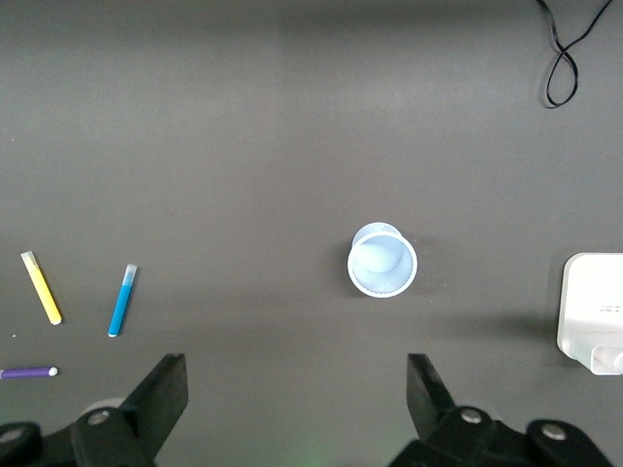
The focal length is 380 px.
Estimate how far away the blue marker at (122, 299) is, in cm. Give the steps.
Real size ~ 13.1 cm
Opposite edges: (112, 337), (132, 265)
Apparent size = sqrt((132 - 112)**2 + (337 - 265)**2) = 75 px
Distance = focal length * real size / apparent size = 380 * 13.1 / 75 = 66.4 cm
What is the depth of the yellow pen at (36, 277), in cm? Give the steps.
Real size ~ 13.2 cm
Opposite edges: (25, 252), (57, 323)
Apparent size = sqrt((57 - 25)**2 + (323 - 252)**2) = 78 px
Distance = focal length * real size / apparent size = 380 * 13.2 / 78 = 64.3 cm
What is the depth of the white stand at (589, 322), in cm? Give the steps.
Real size ~ 16.7 cm
Opposite edges: (589, 253), (589, 371)
Apparent size = 371 - 253 = 118 px
Distance = focal length * real size / apparent size = 380 * 16.7 / 118 = 53.8 cm
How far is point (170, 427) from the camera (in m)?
0.135
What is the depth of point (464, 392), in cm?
61.3
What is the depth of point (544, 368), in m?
0.596
